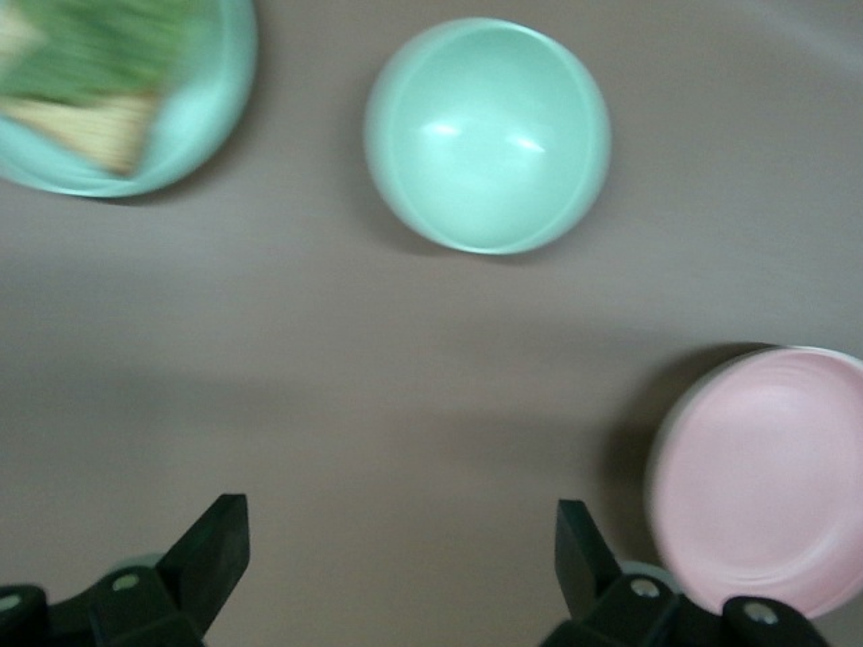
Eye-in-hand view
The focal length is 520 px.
Could you tell me how far to the left or right the blue plate at 198,115 is from the fingers, in cm? Answer in JSON. Count right as positive.
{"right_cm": -14.6}
how far sideways is the pink plate at 757,479 from the tool tip
Report lengths in cm. Answer in JSON. Count right as positive.
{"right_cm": 24.2}
I want to know how far the pink plate at 757,479 is from the camera. Report lengths in cm. Answer in JSON.
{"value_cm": 37.5}
How far should the end effector advance along its axis to be level with the blue plate at 198,115, in cm? Answer in JSON.
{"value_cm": 19.4}
